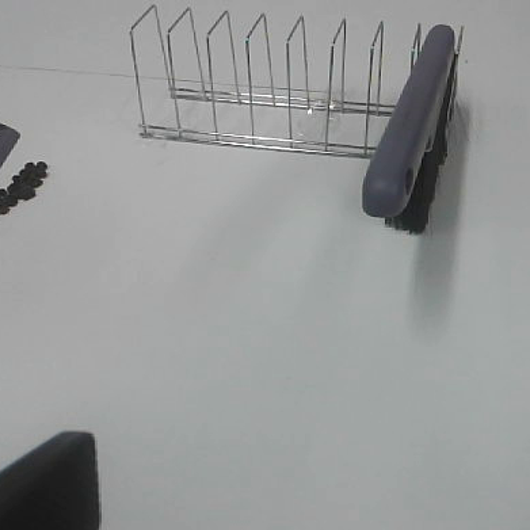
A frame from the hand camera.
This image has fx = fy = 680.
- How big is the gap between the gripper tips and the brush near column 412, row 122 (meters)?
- About 0.374 meters.
